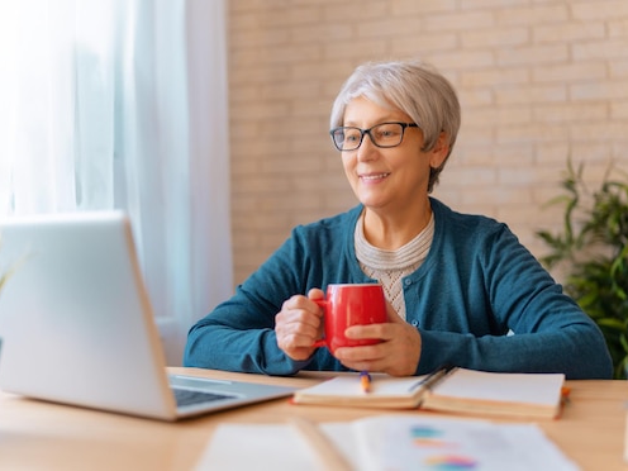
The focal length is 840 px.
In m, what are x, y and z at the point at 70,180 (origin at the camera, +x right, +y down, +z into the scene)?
(-0.71, -0.16, 2.44)

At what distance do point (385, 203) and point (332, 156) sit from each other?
6.24 ft

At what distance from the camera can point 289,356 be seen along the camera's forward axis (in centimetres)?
142

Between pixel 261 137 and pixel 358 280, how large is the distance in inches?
82.2

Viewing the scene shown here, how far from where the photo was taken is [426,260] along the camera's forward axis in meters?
1.82

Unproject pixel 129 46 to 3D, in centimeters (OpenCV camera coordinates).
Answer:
(-62, -64, 285)

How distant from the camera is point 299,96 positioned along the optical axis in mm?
3756

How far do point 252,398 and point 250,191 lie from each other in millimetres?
2707

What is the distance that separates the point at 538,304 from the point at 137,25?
6.29 feet

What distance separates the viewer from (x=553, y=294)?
1.59m

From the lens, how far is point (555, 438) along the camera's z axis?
3.09ft

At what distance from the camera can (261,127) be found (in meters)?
3.82

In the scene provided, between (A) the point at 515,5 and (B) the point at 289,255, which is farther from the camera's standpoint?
(A) the point at 515,5

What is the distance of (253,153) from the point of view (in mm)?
3832

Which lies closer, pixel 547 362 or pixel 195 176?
pixel 547 362

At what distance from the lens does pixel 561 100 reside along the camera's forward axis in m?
3.40

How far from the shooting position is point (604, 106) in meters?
3.35

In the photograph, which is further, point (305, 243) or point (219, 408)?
point (305, 243)

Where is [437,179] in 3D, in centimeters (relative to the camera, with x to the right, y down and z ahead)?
(31, -14, 206)

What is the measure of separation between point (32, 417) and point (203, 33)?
2466 millimetres

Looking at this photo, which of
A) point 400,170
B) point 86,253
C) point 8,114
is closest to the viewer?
point 86,253

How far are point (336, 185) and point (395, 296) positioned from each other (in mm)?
1913

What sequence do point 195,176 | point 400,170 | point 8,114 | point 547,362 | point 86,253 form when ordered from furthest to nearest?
point 195,176 → point 8,114 → point 400,170 → point 547,362 → point 86,253
